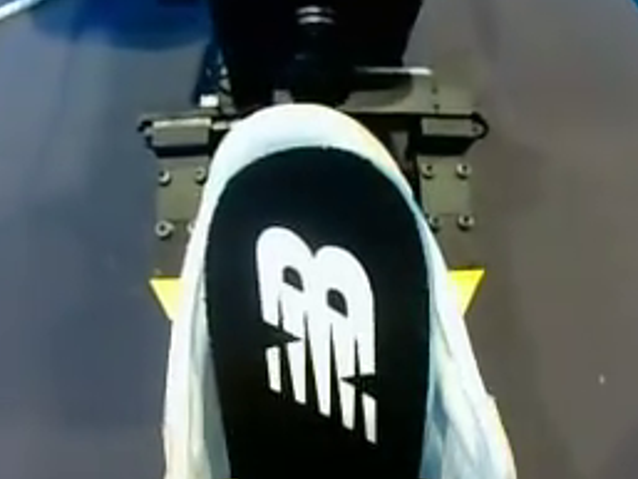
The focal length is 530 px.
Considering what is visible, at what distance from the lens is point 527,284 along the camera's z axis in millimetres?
227

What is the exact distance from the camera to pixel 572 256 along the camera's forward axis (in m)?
0.231

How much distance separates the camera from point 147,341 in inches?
8.87

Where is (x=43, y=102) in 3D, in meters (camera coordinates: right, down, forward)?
(-0.174, -0.091, 0.292)

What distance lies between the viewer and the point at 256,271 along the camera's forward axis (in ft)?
0.425

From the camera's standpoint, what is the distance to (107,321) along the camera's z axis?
230mm

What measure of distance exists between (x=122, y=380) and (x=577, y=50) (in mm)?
319

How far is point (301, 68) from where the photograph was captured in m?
0.177

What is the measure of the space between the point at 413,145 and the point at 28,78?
0.267m

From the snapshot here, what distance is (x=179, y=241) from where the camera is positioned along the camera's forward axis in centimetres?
18.3

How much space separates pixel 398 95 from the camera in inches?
7.39

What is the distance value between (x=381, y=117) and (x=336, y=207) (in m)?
0.074

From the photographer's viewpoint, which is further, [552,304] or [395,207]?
[552,304]

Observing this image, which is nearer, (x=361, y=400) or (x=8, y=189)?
(x=361, y=400)

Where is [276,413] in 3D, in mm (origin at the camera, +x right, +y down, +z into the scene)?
(-11, 44, 128)

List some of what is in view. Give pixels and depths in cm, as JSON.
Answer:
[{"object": "insole", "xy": [319, 336], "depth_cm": 13.0}]

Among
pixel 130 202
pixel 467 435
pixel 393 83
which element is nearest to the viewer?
pixel 467 435

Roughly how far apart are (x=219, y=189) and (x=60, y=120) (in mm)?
212
